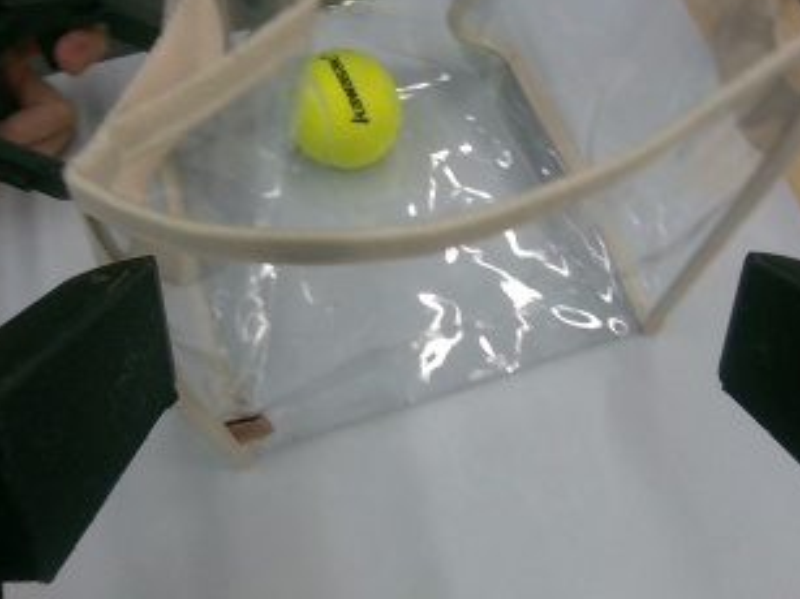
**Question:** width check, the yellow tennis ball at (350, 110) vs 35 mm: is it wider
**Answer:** yep

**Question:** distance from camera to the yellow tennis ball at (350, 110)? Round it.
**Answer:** 32 cm

